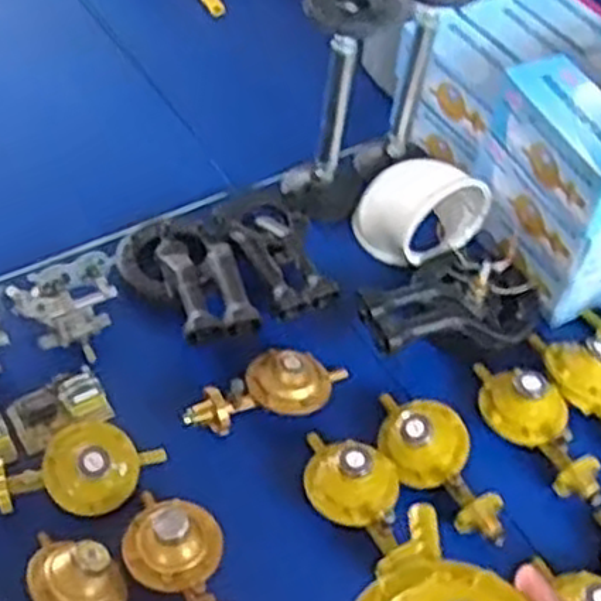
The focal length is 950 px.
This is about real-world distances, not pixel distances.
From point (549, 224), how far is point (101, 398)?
1.621 ft

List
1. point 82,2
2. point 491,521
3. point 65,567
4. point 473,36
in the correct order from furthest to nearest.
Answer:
point 82,2 > point 473,36 > point 491,521 > point 65,567

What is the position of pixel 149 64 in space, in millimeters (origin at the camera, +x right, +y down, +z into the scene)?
(-228, -355, 1422)

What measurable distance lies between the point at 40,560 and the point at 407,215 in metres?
0.53

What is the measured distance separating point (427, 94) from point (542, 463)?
0.47 m

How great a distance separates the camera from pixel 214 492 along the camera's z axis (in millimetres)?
922

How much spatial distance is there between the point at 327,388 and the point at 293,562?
172mm

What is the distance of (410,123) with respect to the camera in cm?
120.4

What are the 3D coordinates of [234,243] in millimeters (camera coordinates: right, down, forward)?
(-73, -62, 1041)

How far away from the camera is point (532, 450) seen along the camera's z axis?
932 mm

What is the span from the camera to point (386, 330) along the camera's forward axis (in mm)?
964

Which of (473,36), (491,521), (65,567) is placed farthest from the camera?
(473,36)

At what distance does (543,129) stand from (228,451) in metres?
0.45

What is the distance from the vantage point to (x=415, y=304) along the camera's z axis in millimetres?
980

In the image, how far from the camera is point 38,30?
56.77 inches

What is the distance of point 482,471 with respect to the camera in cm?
92.1

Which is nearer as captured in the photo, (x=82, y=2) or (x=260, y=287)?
(x=260, y=287)

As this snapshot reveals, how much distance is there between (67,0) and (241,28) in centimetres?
27.6

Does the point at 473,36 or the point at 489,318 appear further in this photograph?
the point at 473,36

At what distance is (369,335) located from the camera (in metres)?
1.01

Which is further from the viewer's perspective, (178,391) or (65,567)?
(178,391)

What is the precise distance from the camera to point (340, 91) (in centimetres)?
104.8

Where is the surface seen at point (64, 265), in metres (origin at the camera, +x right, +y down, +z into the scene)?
(-0.254, -0.038, 1.014)
